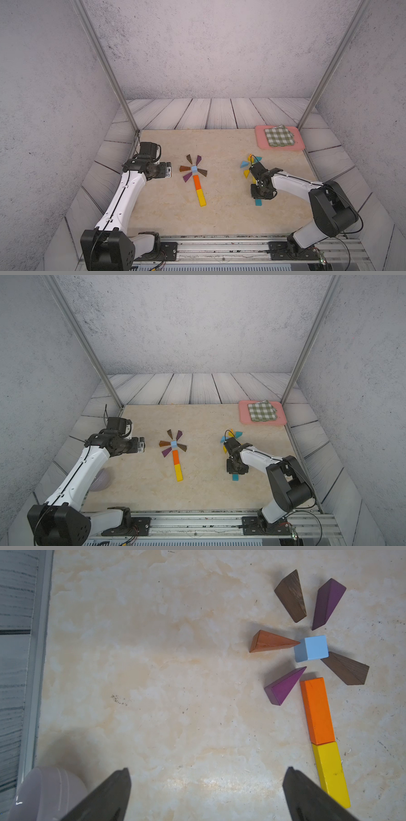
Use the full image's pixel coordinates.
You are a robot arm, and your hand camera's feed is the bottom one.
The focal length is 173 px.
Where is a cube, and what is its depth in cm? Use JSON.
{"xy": [311, 647], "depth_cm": 23.8}
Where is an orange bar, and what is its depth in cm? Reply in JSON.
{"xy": [316, 710], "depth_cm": 25.0}
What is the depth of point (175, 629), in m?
0.264
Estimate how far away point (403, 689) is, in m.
0.267
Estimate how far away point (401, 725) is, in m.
0.264
